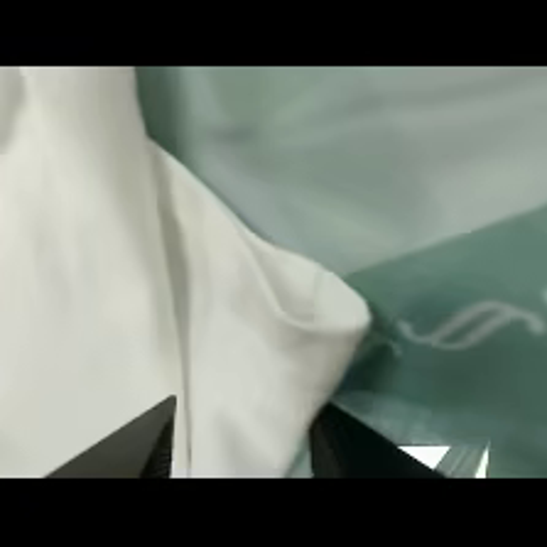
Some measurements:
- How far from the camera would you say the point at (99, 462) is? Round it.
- That's 5 in.
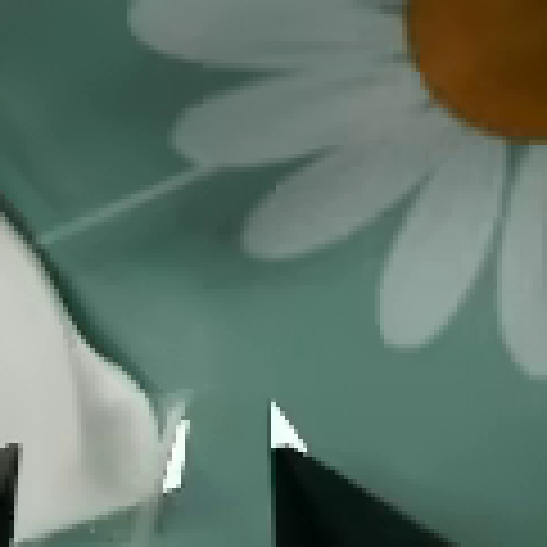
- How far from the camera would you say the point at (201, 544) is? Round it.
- That's 9 in.
